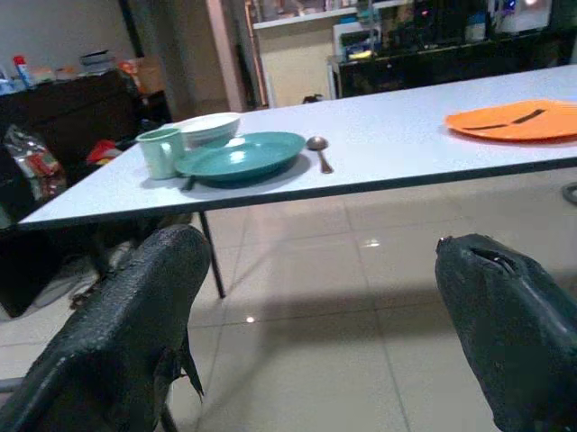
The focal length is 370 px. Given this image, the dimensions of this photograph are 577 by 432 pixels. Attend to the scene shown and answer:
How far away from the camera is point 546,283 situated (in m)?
0.068

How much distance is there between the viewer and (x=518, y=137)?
0.564 meters

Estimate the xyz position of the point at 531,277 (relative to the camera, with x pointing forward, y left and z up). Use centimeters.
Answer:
(6.9, -4.6, -1.2)

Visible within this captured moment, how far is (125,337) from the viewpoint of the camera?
61 mm

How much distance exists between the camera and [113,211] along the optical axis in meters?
0.570

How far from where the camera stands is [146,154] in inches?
24.90

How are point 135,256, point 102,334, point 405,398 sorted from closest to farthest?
1. point 102,334
2. point 135,256
3. point 405,398

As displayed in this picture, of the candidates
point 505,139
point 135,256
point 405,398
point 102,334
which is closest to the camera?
point 102,334

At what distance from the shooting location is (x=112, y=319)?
2.39 inches

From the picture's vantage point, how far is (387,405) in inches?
35.99

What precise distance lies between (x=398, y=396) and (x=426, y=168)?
66.9cm

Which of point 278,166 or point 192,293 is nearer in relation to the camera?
point 192,293

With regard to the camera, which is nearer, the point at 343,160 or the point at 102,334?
the point at 102,334

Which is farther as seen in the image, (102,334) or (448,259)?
(448,259)

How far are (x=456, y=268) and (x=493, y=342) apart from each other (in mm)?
19

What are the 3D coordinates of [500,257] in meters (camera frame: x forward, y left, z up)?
(0.076, -0.044, -0.009)

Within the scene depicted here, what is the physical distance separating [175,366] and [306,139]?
28.02 inches

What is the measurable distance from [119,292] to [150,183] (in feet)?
2.057

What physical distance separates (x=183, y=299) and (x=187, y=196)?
50.2 cm

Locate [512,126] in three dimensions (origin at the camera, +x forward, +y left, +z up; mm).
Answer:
(620, -378, 155)

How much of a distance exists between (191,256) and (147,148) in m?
0.591

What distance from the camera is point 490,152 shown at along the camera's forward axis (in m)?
0.545

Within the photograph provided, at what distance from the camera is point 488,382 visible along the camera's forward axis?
0.077 meters
